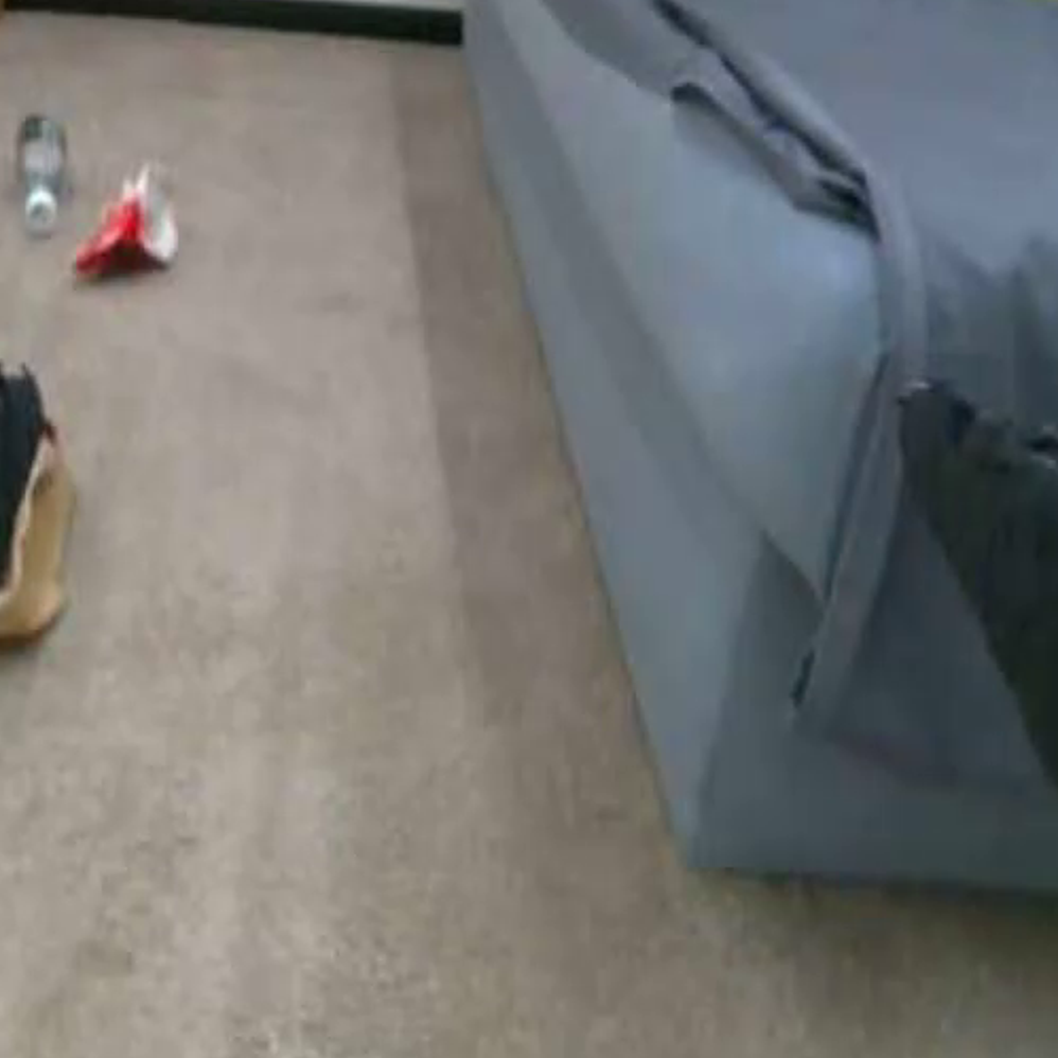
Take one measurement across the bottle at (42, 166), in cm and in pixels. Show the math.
True size: about 13.0 cm
Opposite edges: (39, 115), (46, 233)
Apparent size = sqrt((46 - 39)^2 + (233 - 115)^2) = 118 px
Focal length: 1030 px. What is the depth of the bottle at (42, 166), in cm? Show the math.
Depth = focal length * true size / apparent size = 1030 * 13.0 / 118 = 113.5 cm
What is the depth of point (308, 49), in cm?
181.7
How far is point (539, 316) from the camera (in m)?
1.005
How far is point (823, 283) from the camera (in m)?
0.445
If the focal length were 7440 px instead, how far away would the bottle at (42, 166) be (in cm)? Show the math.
Depth = focal length * true size / apparent size = 7440 * 13.0 / 118 = 819.7 cm
